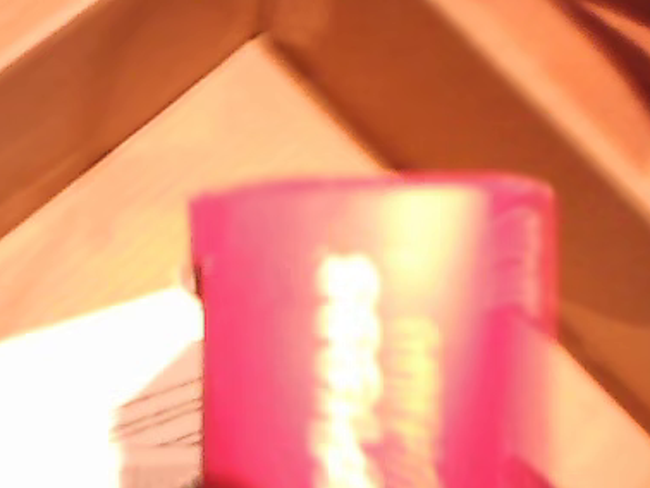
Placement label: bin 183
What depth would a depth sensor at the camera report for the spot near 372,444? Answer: 73 millimeters.
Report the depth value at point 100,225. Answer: 211 millimeters.
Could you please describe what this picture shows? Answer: A blurry close-up shows a shiny, translucent pink object with a curved top edge in front of pale and brown angled surfaces, with a bright white area at the lower left.
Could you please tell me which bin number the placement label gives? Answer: The label gives bin 183.
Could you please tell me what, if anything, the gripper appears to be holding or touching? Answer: Unclear; no gripper is plainly visible
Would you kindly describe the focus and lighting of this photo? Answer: Blurry, warm-toned and partly overexposed
